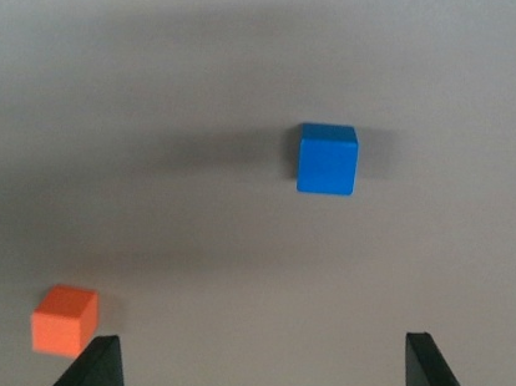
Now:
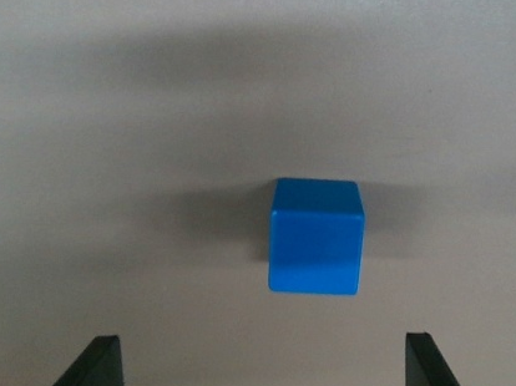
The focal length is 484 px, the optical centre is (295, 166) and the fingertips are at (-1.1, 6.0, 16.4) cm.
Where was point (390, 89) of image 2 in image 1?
[381, 56]
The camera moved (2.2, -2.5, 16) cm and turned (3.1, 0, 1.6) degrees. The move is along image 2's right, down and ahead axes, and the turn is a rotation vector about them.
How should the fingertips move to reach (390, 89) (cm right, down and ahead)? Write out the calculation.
Same point in image 1: (381, 56)
Lens distortion: small, but the point shifts too little to triangulate reliably
Estimated depth ≈ 27.6 cm
Right of the camera = (x − centre x) × depth ÷ focal length = (390 − 295) × 27.6 ÷ 484 = 5.4 cm
Down from the camera = (y − centre y) × depth ÷ focal length = (89 − 166) × 27.6 ÷ 484 = -4.4 cm
Offset = (right, down, depth) − fingertips = (5.4, -4.4, 27.6) − (-1.1, 6.0, 16.4) = (6.5, -10.4, 11.2) cm
If I closed now, would that point be between the fingertips? no
